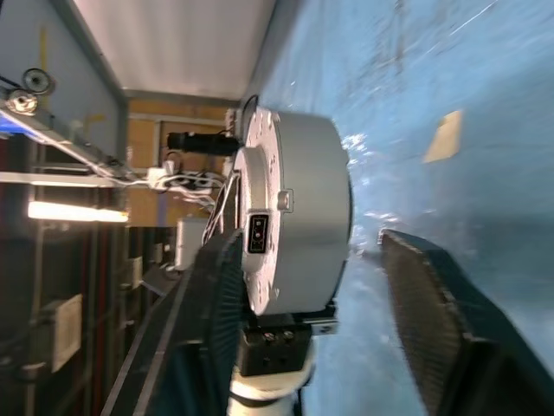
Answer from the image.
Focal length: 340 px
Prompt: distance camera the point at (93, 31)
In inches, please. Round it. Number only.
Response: 32

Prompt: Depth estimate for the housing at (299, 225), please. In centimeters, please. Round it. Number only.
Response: 9

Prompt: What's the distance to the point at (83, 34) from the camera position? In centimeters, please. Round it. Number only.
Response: 78

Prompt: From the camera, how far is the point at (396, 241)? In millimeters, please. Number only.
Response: 91

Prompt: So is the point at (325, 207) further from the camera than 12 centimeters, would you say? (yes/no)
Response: No.

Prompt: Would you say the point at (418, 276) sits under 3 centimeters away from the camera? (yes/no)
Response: No.

